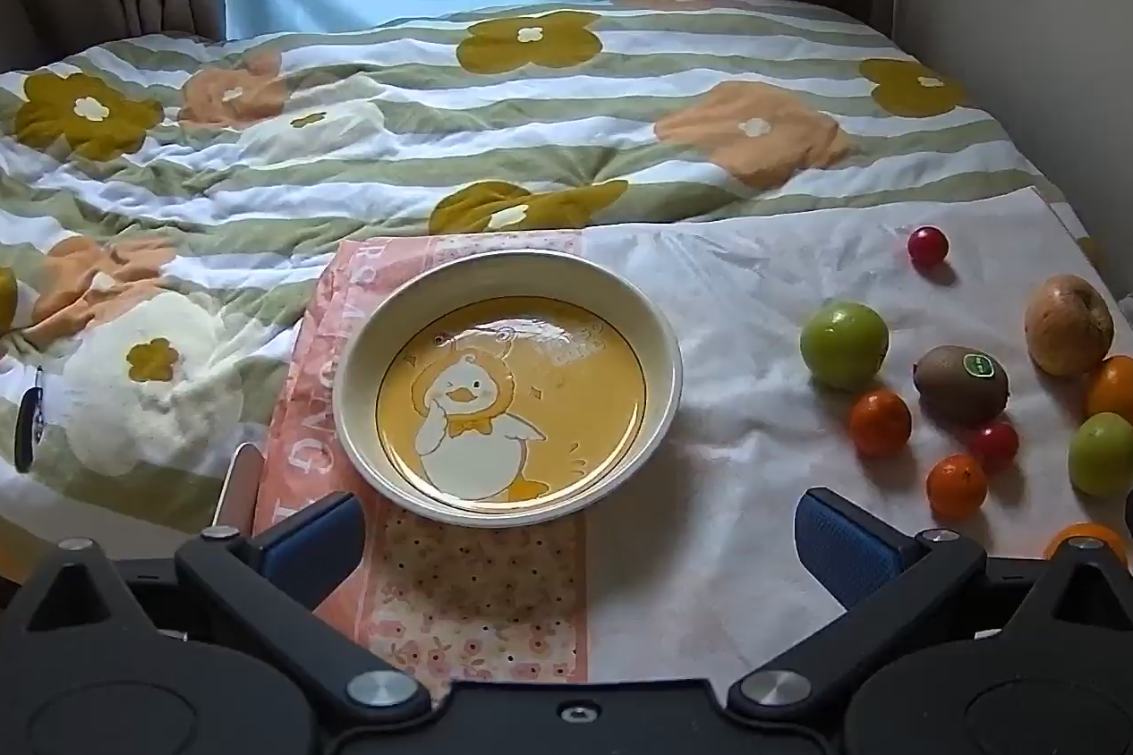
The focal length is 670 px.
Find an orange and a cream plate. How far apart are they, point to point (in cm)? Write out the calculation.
Orange: pixel (878, 419), depth ≈ 34.7 cm
Cream plate: pixel (510, 387), depth ≈ 39.8 cm
Gap across the image ≈ 21.0 cm
Depth gap = 39.8 − 34.7 = 5.1 cm
Distance = √(gap across the image² + depth gap²) = √(21.0² + 5.1²) = 21.6 cm
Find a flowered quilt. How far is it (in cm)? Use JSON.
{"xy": [132, 217], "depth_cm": 86.9}
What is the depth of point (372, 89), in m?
1.03
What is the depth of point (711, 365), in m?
0.41
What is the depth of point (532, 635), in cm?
30.3
